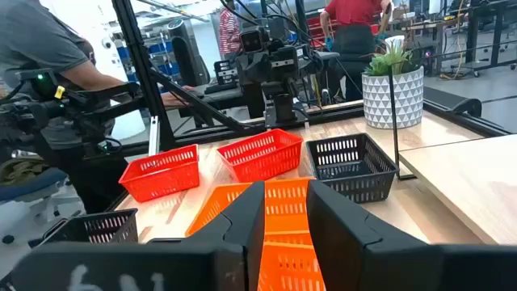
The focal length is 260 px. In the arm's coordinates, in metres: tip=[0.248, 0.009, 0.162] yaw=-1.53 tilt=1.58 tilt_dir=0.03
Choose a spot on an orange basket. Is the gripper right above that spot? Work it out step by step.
Orange basket: at (289, 267)
Going straight down, the gripper lands: below the picture
Offset right in the picture ≈ -0.005 m
Offset up in the picture ≈ 0.106 m
Picture right, in the arm's axes = (cos(yaw), sin(yaw)) = (cos(-1.53), sin(-1.53)) = (0.041, -0.999)
Picture up, in the arm's axes = (-sin(yaw), cos(yaw)) = (0.999, 0.041)
Move = offset right × picture right + offset up × picture up = -0.005 × (0.041, -0.999) + 0.106 × (0.999, 0.041) = (0.106, 0.009) m
Target = tip + move = (0.248, 0.009) + (0.106, 0.009) = (0.354, 0.018) m
Length of the move = √(0.106² + 0.009²) = 0.106 m
Lined up (within 0.02 m)? 0.106 ≥ 0.02, so no
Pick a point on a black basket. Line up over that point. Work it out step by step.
Black basket: at (352, 166)
Going straight down, the gripper lands: below the picture
Offset right in the picture ≈ 0.131 m
Offset up in the picture ≈ 0.326 m
Picture right, in the arm's axes = (cos(yaw), sin(yaw)) = (cos(-1.53), sin(-1.53)) = (0.041, -0.999)
Picture up, in the arm's axes = (-sin(yaw), cos(yaw)) = (0.999, 0.041)
Move = offset right × picture right + offset up × picture up = 0.131 × (0.041, -0.999) + 0.326 × (0.999, 0.041) = (0.331, -0.118) m
Target = tip + move = (0.248, 0.009) + (0.331, -0.118) = (0.579, -0.109) m
Length of the move = √(0.331² + (-0.118)²) = 0.351 m
Lined up already (within 0.02 m)? 0.351 ≥ 0.02, so no
